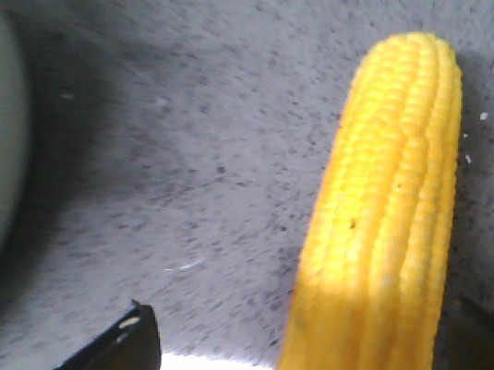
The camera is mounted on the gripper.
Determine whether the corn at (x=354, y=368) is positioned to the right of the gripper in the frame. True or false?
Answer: true
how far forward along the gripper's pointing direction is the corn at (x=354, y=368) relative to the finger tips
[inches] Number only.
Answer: 0.4
